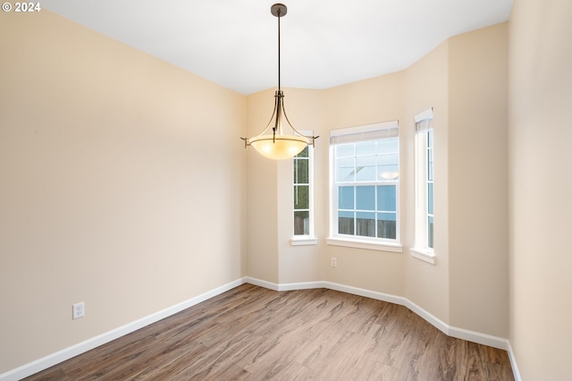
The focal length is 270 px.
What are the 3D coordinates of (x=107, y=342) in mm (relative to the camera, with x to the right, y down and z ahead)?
(-1646, 1407, 2480)

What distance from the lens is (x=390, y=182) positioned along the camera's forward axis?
3424 mm

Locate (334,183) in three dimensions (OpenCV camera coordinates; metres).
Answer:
(0.70, -0.10, 3.84)

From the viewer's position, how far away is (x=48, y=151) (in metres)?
2.16

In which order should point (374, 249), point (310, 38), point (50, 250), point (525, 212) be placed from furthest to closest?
1. point (374, 249)
2. point (310, 38)
3. point (50, 250)
4. point (525, 212)

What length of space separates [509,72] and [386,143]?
139cm

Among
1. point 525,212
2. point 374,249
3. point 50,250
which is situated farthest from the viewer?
point 374,249

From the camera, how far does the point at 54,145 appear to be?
2.19 m

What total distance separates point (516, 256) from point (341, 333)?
1.63m

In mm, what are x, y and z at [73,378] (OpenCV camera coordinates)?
(-1594, 1413, 2018)

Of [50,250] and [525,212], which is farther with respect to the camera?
[50,250]

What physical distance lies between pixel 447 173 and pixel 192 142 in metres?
2.84

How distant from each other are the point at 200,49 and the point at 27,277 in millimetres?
2506

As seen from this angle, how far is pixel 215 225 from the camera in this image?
3623 millimetres

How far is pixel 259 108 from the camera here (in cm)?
398

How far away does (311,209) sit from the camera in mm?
3875

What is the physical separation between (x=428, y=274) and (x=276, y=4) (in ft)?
9.65

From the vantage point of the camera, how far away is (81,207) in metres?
2.34

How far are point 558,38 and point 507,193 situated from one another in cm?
148

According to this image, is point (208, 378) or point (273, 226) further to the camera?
point (273, 226)

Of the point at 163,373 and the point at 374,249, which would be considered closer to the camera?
the point at 163,373

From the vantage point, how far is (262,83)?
12.1 feet

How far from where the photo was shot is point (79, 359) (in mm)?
2244
